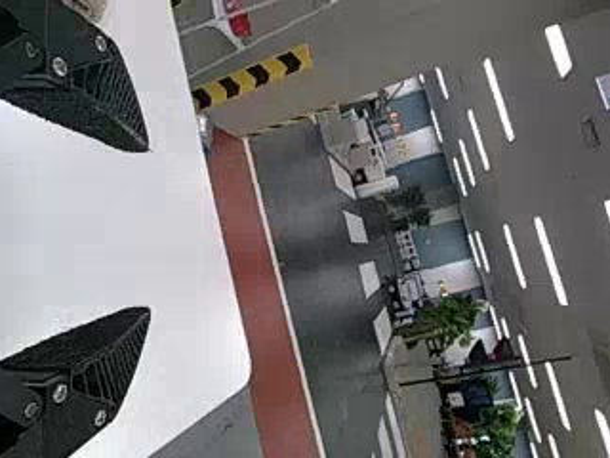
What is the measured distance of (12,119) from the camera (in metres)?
0.360

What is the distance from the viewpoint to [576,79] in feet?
11.634

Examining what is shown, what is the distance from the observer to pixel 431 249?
33.714 feet

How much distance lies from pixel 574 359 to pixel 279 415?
5239mm

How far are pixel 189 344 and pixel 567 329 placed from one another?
269.59 inches

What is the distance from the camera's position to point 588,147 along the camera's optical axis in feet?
11.992

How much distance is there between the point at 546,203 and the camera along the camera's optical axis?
5314mm

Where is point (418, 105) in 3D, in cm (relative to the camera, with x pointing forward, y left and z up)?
(986.7, -269.7, 293.6)

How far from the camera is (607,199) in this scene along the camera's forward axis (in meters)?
3.618

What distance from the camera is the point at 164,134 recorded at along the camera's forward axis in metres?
0.591

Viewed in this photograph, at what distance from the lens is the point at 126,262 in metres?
0.448

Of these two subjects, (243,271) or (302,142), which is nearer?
(243,271)

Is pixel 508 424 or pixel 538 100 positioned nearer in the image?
pixel 538 100

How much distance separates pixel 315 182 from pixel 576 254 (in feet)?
10.538

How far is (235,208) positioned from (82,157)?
8.234 feet

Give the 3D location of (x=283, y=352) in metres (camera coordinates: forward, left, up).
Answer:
(3.011, 0.162, -0.894)

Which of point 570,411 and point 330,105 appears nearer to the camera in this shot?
point 330,105

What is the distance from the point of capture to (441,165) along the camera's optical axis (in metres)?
10.014

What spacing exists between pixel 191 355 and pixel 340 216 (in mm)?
6042

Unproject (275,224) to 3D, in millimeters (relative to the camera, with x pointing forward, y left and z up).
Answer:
(3603, 260, 42)

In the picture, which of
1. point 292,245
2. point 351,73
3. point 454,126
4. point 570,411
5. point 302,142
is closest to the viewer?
point 351,73

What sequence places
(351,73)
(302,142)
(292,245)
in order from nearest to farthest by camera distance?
(351,73)
(292,245)
(302,142)

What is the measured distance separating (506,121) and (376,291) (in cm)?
357.2
